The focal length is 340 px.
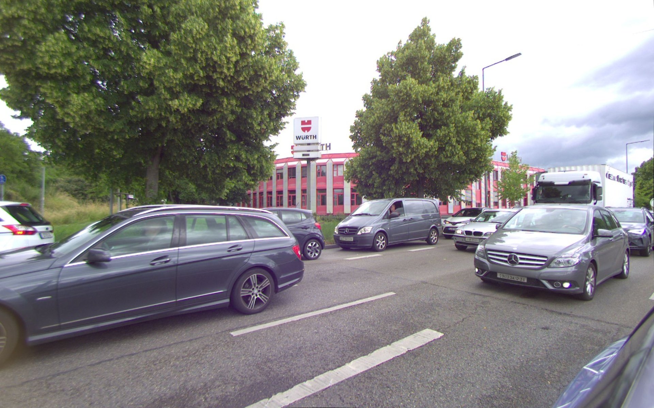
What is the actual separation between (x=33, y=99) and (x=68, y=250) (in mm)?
10584

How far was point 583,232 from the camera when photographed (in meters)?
5.79

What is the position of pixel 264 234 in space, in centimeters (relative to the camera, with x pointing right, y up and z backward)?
(-83, -48, -487)

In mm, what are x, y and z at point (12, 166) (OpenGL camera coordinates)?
(-25152, 2668, -27406)

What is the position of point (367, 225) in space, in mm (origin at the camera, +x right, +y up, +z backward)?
(1513, -809, -11331)

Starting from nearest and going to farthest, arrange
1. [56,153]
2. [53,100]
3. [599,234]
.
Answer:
[599,234]
[53,100]
[56,153]

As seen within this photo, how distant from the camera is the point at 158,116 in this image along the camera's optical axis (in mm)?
9997

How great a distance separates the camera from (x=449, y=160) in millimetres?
17999

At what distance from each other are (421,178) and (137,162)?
1517 cm

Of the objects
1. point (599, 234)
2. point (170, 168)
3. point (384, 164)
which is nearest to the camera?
point (599, 234)

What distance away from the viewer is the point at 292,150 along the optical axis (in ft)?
89.4

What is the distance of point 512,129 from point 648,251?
10.0 meters

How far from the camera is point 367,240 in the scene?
11169 millimetres

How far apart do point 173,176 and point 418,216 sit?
9.60 m

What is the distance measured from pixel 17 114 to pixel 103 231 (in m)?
9.97

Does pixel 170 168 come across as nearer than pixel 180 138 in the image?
No

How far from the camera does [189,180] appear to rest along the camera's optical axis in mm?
15053

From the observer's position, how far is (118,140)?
10.9 m

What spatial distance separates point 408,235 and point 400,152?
5.66 meters

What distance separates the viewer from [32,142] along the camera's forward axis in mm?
10360

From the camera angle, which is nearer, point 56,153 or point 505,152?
point 56,153

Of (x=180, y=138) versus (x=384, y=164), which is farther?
(x=384, y=164)

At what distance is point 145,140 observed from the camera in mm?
11285
